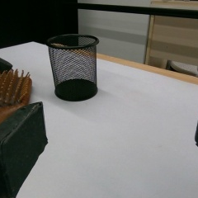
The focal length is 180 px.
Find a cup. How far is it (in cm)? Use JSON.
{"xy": [73, 68], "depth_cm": 29.1}
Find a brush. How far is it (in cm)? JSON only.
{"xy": [2, 93], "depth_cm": 27.7}
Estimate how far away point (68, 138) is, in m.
0.240
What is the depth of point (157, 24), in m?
1.394
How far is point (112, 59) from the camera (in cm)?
56.6
